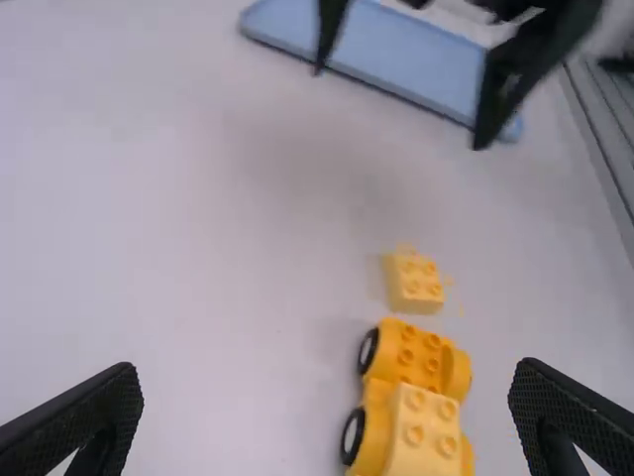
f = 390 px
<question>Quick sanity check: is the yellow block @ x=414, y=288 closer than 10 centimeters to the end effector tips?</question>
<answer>No</answer>
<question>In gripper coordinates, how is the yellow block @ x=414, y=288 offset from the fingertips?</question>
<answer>5.8 centimeters right, 6.7 centimeters down and 14.5 centimeters forward</answer>
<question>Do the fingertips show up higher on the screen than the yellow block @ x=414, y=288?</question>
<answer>No</answer>
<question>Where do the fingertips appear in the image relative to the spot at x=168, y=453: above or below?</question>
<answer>Above</answer>
